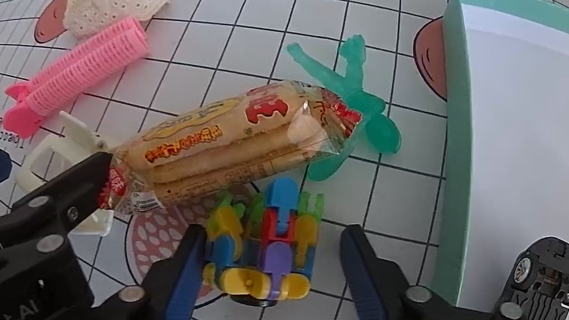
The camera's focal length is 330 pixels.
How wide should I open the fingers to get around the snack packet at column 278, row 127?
2.7 cm
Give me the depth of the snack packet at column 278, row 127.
9.8 cm
